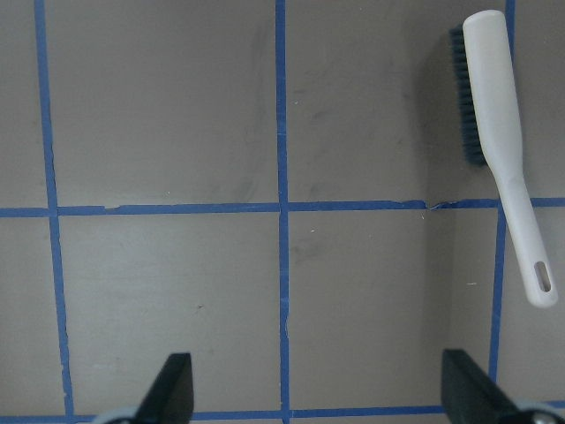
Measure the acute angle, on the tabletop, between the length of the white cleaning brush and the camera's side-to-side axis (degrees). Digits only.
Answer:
77
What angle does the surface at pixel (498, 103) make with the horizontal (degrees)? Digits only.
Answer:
6
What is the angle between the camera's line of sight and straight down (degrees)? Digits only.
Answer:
8
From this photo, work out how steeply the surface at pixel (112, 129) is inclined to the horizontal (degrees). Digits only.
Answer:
0
